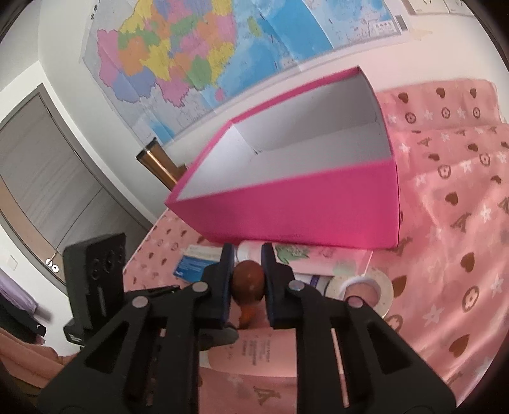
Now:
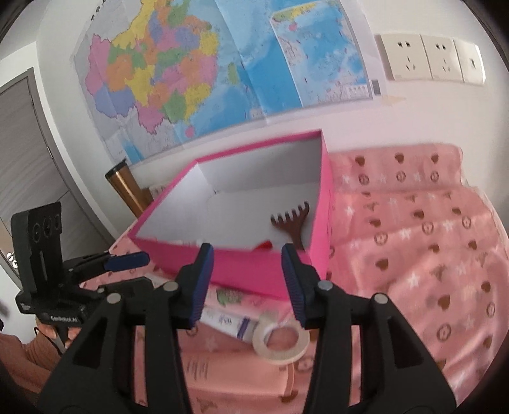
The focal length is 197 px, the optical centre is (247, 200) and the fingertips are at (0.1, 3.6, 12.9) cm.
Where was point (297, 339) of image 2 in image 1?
[379, 295]
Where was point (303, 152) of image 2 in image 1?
[345, 91]
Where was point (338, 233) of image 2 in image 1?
[401, 170]
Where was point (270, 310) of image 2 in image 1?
[345, 260]
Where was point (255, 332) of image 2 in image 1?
[328, 291]
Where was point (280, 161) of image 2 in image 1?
[322, 106]
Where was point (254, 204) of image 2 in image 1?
[303, 156]
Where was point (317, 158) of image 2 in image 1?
[362, 95]
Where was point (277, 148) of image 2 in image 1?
[317, 92]
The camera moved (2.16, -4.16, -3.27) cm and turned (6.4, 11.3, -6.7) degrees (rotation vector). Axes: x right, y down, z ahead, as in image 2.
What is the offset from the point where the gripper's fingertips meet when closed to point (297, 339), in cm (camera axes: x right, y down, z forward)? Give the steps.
Same point in image 1: (379, 295)
Lens distortion: too large to triangulate
Depth ≈ 16.7 cm
Right of the camera ≈ 5.4 cm
Down from the camera ≈ 14.9 cm
From the fingertips = (right, down, depth) - fingertips = (5.4, 14.9, 16.7) - (0.1, 3.6, 12.9) = (5.3, 11.3, 3.8) cm
Between the fingers? no
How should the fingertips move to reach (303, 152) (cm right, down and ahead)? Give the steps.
Same point in image 1: (345, 91)
Lens distortion: too large to triangulate
Depth ≈ 33.2 cm
Right of the camera ≈ 10.0 cm
Down from the camera ≈ -8.6 cm
From the fingertips = (right, down, depth) - fingertips = (10.0, -8.6, 33.2) - (0.1, 3.6, 12.9) = (9.9, -12.2, 20.3) cm
Between the fingers? no
